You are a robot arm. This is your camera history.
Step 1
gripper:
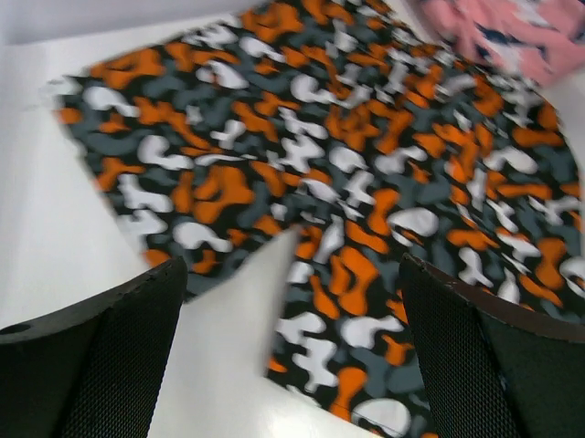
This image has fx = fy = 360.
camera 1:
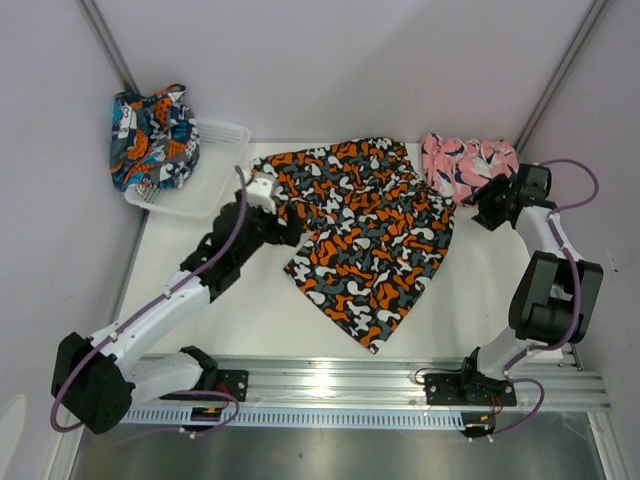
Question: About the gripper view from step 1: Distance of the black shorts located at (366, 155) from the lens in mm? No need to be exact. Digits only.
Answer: 434

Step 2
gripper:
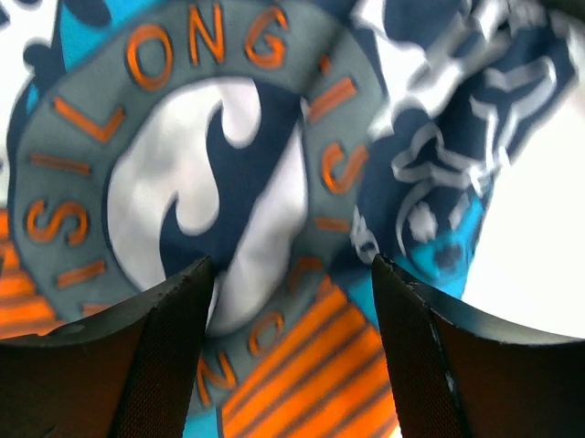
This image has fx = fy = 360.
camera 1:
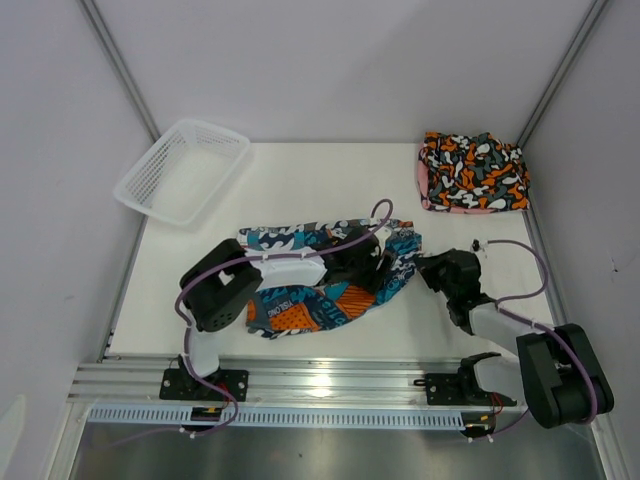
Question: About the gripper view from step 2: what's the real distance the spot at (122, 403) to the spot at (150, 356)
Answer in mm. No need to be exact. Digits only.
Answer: 14

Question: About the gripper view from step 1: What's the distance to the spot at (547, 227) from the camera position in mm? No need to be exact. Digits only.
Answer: 424

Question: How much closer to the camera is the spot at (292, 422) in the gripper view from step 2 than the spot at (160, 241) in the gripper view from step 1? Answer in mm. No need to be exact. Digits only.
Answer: 211

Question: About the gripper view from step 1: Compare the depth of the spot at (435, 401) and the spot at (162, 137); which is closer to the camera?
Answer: spot at (435, 401)

